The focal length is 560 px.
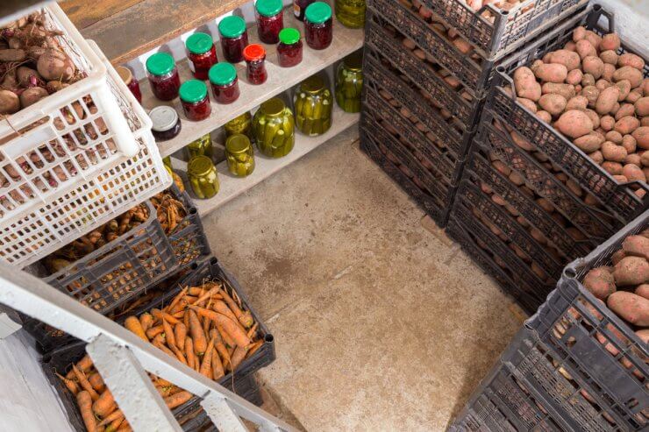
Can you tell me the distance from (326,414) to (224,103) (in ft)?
4.55

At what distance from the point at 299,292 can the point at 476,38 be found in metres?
1.40

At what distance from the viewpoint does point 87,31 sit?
2.19 meters

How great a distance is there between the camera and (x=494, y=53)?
75.6 inches

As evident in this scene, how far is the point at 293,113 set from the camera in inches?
122

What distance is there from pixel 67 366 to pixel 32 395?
50cm

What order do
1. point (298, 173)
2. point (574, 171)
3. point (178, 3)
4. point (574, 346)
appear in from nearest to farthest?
point (574, 346), point (574, 171), point (178, 3), point (298, 173)

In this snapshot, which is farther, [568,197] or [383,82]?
[383,82]

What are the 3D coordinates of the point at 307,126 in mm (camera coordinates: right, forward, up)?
(-88, 2904, 461)

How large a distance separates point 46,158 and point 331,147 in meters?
1.81

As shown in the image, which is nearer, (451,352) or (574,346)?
(574,346)

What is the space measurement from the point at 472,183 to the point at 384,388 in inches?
38.1

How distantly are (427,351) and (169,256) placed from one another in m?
1.21

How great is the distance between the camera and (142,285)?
2.21 meters

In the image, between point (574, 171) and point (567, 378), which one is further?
point (574, 171)

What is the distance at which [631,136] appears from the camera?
191 centimetres

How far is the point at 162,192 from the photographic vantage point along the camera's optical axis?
2275 mm

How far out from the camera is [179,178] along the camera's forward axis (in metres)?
2.46

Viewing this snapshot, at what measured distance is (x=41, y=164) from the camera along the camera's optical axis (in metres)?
1.59

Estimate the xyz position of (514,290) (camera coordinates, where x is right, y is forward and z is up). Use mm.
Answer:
(875, 2596, -343)

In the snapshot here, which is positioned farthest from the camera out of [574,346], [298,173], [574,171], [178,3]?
[298,173]

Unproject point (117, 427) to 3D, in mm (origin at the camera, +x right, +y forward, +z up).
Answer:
(-756, 2053, -770)

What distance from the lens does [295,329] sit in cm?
260
